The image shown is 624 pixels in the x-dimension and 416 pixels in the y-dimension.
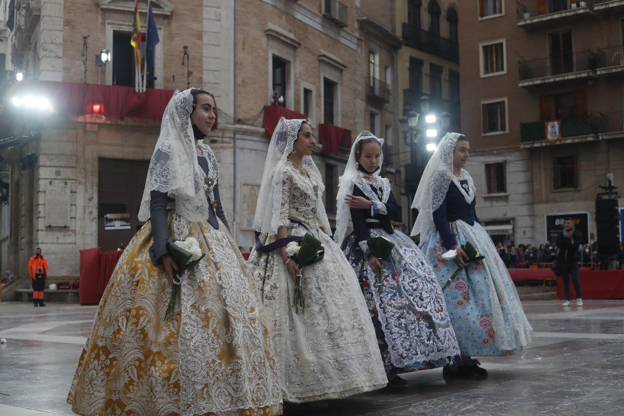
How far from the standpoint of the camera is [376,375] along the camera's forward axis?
4.54 m

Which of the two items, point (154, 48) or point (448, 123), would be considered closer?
point (448, 123)

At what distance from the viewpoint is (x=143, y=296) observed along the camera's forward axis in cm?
379

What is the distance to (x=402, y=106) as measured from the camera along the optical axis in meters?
34.4

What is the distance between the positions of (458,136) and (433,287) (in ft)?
5.14

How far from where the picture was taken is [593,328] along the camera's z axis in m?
9.25

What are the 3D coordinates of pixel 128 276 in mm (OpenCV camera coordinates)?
(-976, 363, 3893)

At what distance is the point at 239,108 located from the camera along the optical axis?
2286 cm

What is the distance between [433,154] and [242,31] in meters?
17.6

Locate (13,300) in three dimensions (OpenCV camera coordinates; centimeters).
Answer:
(-922, 284, 2264)

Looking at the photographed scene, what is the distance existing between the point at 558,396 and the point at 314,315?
1.64 metres

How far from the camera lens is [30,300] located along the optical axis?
72.0 feet

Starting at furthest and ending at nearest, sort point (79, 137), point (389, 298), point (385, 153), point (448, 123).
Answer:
point (385, 153), point (79, 137), point (448, 123), point (389, 298)

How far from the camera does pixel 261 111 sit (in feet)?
77.2

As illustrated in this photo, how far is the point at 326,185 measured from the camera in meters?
26.8

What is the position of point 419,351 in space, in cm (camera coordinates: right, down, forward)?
(77, 102, 522)

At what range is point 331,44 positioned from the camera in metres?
27.9

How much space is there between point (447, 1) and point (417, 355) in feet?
120

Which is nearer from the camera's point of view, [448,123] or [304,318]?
[304,318]

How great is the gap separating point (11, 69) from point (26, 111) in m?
13.4

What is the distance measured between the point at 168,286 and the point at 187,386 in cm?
55

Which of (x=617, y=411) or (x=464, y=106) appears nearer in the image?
(x=617, y=411)

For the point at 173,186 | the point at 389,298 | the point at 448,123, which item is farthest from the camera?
the point at 448,123
